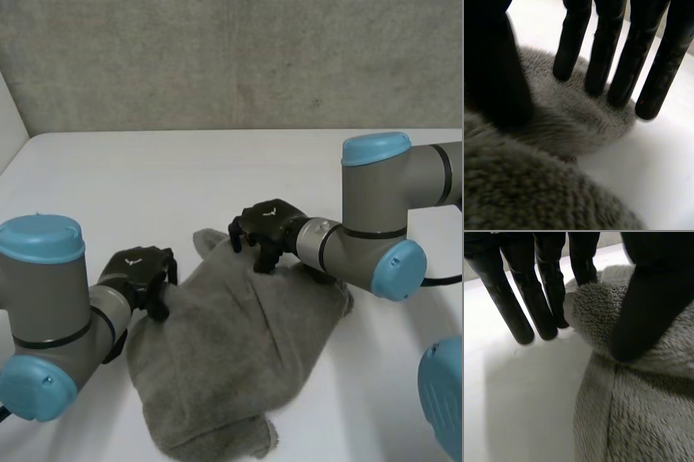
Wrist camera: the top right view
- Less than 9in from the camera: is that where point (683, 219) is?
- Yes.
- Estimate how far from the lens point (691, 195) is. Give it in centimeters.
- Its depth is about 15.6cm.
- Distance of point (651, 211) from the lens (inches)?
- Close to 5.6in.
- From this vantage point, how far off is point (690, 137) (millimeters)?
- 218mm or so.
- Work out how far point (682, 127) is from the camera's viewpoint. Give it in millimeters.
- The depth is 231mm.
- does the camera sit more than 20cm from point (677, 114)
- Yes.
